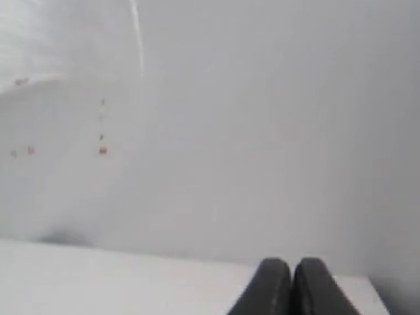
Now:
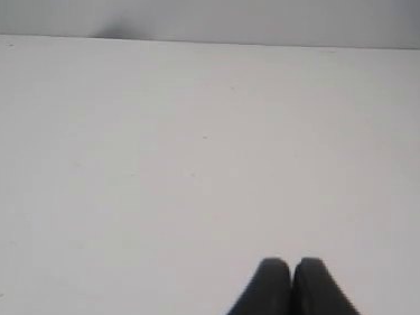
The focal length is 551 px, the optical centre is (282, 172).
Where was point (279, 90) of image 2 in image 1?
[212, 309]
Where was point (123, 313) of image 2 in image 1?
out of view
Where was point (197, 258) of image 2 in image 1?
out of view
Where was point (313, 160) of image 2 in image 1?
out of view
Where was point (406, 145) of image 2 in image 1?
out of view
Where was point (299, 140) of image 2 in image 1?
out of view
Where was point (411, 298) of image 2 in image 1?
out of view
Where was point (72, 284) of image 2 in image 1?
out of view
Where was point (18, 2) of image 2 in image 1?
out of view
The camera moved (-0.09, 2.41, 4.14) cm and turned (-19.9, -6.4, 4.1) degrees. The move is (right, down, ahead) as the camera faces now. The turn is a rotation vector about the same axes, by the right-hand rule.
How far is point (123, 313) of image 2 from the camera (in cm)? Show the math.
Same point in image 1: out of view, so can't triangulate
Estimated depth ≈ 33.6 cm
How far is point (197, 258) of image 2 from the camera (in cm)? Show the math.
Same point in image 1: out of view, so can't triangulate
Estimated depth ≈ 37.8 cm
